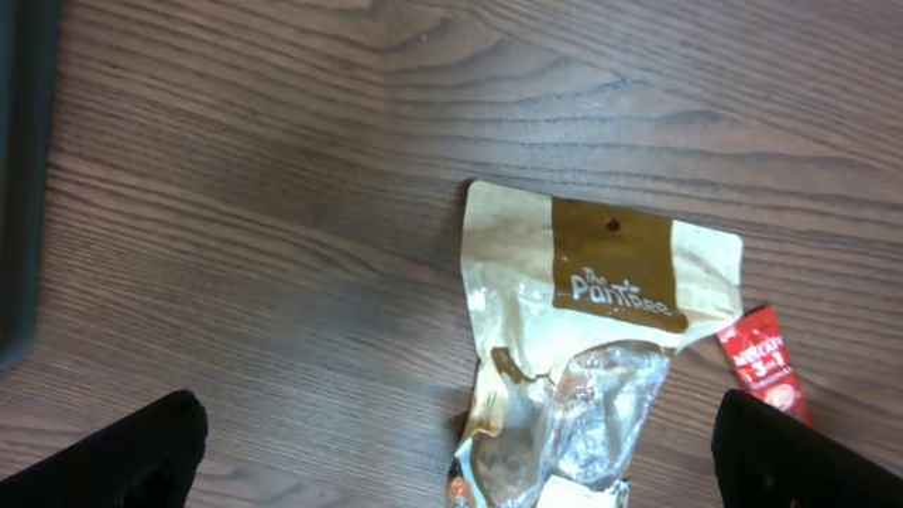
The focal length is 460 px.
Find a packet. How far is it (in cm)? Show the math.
Location: (751, 339)
Opposite edges: (741, 382), (791, 364)
Apparent size = √((791 - 741)² + (382 - 364)²) = 53 px
Actual size ≈ 2.9 cm
Depth = focal length × actual size / apparent size = 460 × 2.9 / 53 = 25.2 cm
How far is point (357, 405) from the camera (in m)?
0.27
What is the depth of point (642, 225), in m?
0.24
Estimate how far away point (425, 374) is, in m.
0.27
